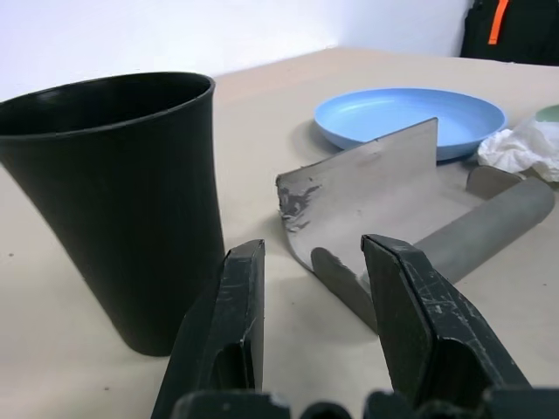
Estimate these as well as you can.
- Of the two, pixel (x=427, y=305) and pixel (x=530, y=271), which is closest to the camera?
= pixel (x=427, y=305)
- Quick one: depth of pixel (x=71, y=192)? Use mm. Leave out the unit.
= 108
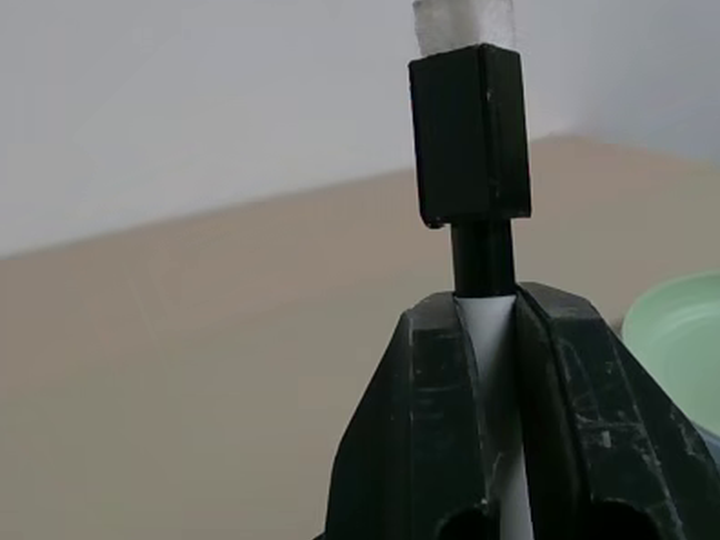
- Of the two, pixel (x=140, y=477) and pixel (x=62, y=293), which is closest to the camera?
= pixel (x=140, y=477)
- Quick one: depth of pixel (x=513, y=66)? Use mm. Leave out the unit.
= 92
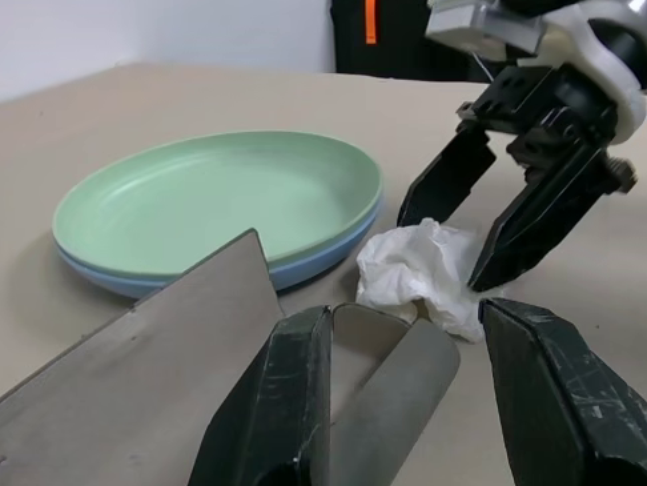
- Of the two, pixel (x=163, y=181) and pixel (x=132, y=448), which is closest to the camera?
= pixel (x=132, y=448)
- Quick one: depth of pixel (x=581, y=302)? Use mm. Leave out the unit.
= 250
